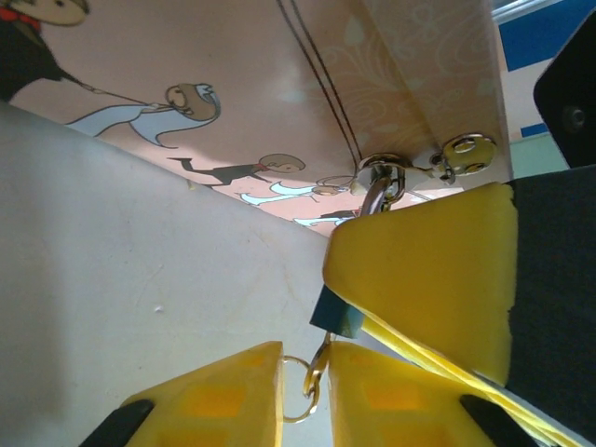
distance from camera to the metal clasp seen at (468, 152):
3.4 inches
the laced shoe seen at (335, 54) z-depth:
Laced shoe not found
straight-line distance the surface at (462, 74) to the surface at (392, 188):
1.4 inches
